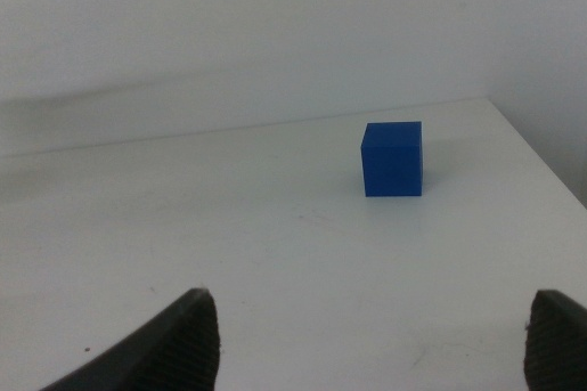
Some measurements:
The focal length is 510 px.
Input: Jaw opening for the square-edged blue cube? Tell me briefly.
Output: roughly 0.050 metres
Input: I want to know how far the square-edged blue cube is from the camera. Answer in a sentence.
Output: The depth is 0.431 metres.
